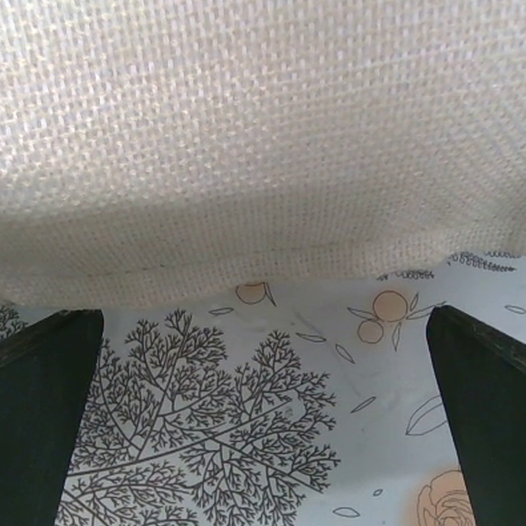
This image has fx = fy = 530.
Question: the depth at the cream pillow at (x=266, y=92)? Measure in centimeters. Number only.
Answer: 7.7

